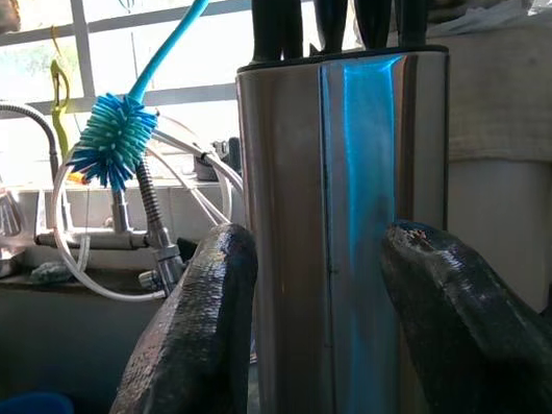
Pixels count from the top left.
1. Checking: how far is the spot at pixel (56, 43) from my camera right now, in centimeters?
about 59.6cm
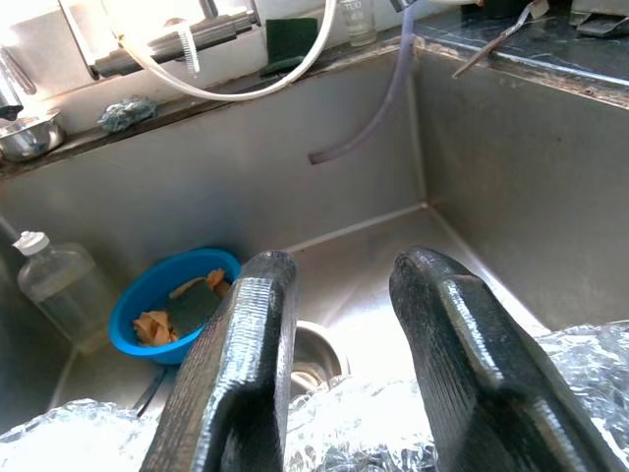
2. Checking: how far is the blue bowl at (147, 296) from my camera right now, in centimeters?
about 48.7cm
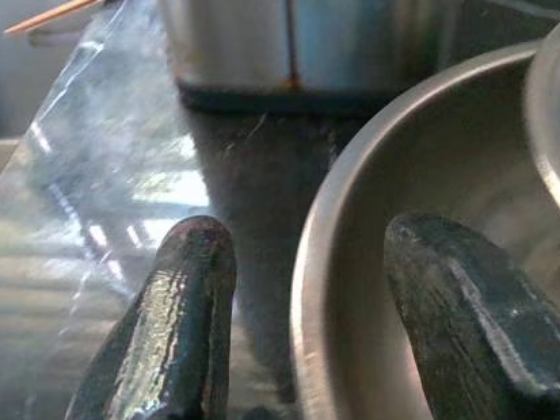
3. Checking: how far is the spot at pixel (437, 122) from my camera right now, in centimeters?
about 15.0cm
